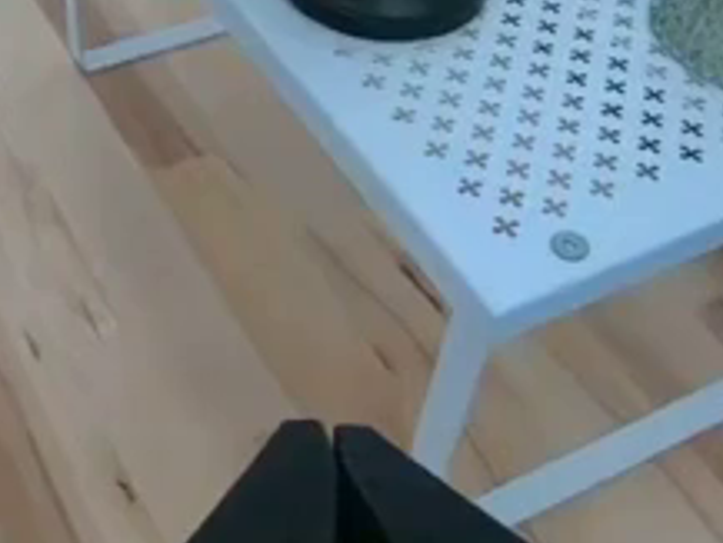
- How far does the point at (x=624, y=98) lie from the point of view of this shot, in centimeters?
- ~33.2 centimeters.
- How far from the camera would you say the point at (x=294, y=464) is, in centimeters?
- ~9.2 centimeters.
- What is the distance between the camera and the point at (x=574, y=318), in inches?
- ~18.9 inches.
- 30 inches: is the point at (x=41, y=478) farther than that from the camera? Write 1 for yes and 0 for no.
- 0
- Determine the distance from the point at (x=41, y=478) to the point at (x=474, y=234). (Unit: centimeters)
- ~20.5 centimeters.
